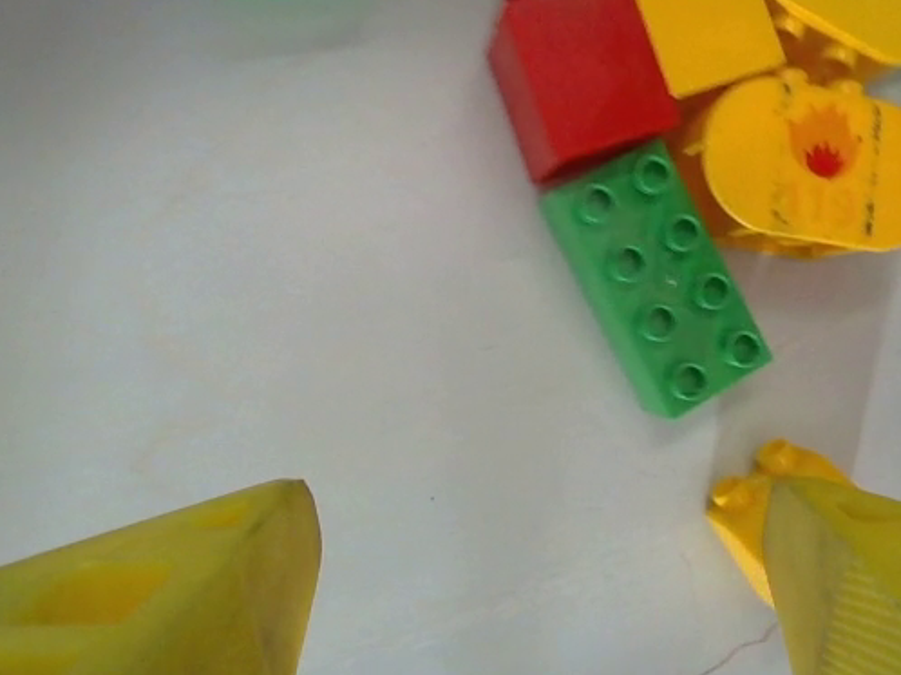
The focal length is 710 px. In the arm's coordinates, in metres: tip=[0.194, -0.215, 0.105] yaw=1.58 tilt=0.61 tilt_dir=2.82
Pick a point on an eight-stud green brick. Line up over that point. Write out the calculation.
Eight-stud green brick: at (655, 279)
Where the gripper would land: (463, 430)
Error right in the image: about 0.044 m
Error up in the image: about 0.037 m
Image right, in the arm's axes = (cos(yaw), sin(yaw)) = (cos(1.58), sin(1.58)) = (-0.009, 1.000)
Image up, in the arm's axes = (-sin(yaw), cos(yaw)) = (-1.000, -0.009)
Move = error right * image right + error up * image up = 0.044 * (-0.009, 1.000) + 0.037 * (-1.000, -0.009) = (-0.037, 0.044) m
Goal = tip + move = (0.194, -0.215) + (-0.037, 0.044) = (0.157, -0.171) m
Distance to move = sqrt((-0.037)^2 + 0.044^2) = 0.057 m
Lined up to begin with (within 0.02 m)? 0.057 >= 0.02, so no
